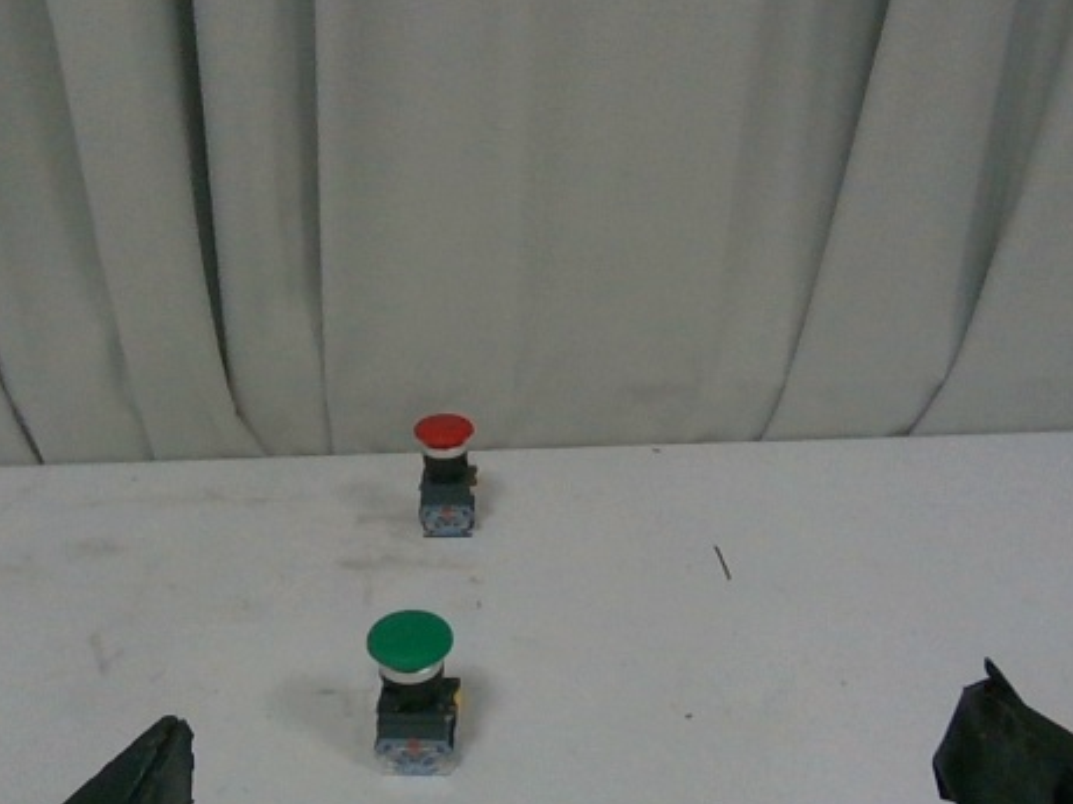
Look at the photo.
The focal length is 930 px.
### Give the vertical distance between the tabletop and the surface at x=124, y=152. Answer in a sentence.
Its height is 23.3 cm.

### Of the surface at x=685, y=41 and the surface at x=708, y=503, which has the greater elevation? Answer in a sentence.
The surface at x=685, y=41 is higher.

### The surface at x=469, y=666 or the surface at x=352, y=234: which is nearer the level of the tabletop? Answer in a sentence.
It's the surface at x=469, y=666.

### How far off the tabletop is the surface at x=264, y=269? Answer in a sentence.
It's 15.3 cm up.

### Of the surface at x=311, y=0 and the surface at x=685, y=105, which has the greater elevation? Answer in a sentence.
It's the surface at x=311, y=0.

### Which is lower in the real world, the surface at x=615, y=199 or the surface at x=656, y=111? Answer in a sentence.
The surface at x=615, y=199 is lower.

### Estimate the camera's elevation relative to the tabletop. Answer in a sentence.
The camera is at 33.2 cm.

